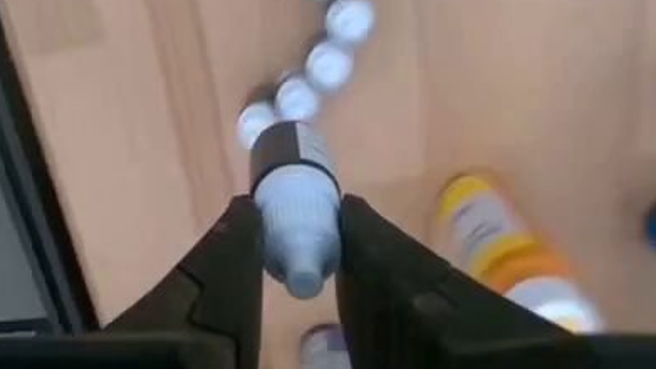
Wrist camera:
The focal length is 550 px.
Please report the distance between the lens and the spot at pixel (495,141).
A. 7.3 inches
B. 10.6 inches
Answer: B. 10.6 inches
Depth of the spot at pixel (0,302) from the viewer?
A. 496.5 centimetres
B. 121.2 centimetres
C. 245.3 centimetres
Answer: B. 121.2 centimetres
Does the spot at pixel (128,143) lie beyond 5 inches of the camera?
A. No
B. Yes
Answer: B. Yes
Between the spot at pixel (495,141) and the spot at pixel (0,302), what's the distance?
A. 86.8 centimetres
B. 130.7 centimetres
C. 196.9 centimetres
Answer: B. 130.7 centimetres
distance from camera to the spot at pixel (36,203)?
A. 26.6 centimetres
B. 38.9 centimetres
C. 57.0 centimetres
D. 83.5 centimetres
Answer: A. 26.6 centimetres
